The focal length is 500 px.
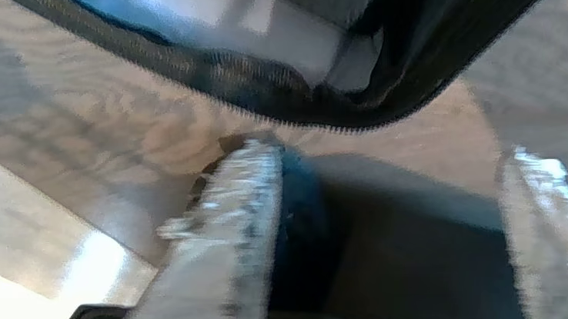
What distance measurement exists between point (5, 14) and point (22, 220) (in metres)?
0.45

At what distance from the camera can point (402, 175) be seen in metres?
0.44

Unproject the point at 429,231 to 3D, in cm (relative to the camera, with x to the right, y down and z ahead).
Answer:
(12.1, 6.0, 39.7)

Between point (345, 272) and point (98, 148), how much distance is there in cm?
32.4

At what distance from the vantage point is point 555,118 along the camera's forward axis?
33.3cm

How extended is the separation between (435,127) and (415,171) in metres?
0.06

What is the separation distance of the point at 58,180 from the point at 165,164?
7.36 inches

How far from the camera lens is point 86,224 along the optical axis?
74.1 cm

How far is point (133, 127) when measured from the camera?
1.651ft

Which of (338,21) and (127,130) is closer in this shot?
(338,21)

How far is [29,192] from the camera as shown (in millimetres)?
695

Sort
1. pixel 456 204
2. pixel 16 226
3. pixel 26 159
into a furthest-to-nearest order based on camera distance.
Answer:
1. pixel 16 226
2. pixel 26 159
3. pixel 456 204

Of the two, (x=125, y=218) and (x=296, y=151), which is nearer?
(x=296, y=151)

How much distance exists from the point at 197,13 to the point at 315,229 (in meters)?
0.20

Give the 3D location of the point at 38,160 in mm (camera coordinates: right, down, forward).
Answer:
(-283, 3, 618)

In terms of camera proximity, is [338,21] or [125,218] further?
[125,218]

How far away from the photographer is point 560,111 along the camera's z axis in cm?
32.7

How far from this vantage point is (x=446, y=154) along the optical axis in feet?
1.31

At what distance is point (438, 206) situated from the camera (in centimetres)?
45.7

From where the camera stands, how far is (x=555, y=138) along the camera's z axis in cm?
34.7

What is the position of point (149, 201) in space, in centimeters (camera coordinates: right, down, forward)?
(-16.2, 5.2, 62.7)

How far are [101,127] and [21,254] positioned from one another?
53.0 centimetres

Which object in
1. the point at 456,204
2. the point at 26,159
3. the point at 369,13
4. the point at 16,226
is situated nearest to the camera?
the point at 369,13
